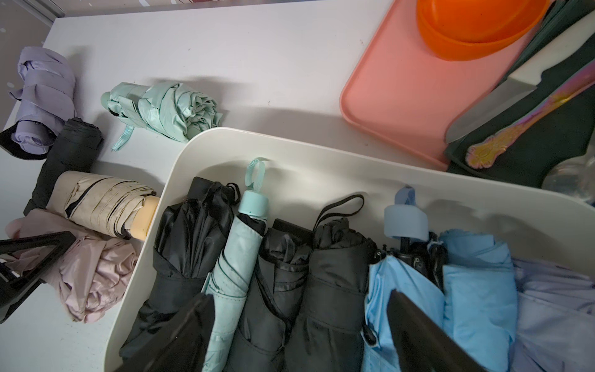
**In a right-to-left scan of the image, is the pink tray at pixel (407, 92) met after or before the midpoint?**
before

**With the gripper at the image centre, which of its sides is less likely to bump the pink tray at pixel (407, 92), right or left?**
left

